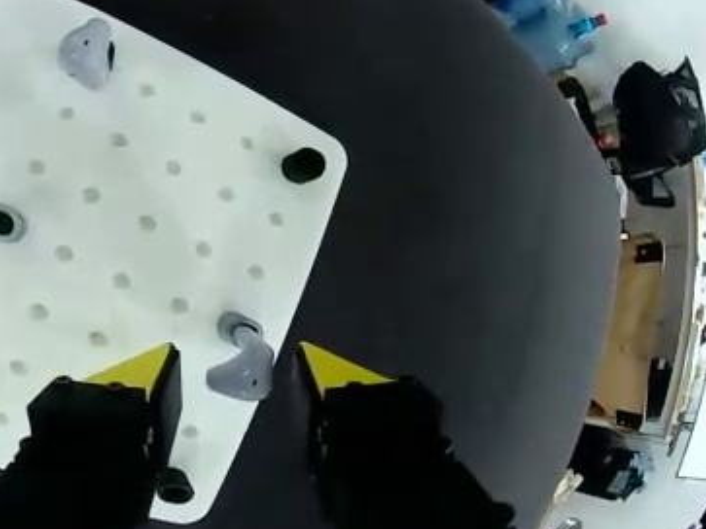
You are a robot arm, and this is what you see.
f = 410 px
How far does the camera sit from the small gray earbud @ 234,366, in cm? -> around 10.2 centimeters
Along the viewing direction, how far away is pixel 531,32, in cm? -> around 138.4 centimeters
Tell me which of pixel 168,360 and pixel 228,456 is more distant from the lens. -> pixel 228,456
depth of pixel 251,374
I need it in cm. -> around 10.2 centimeters
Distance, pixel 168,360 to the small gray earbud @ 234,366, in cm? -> around 1.7 centimeters
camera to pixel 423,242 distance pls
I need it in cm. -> around 19.3 centimeters
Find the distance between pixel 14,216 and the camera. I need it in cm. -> around 8.3 centimeters
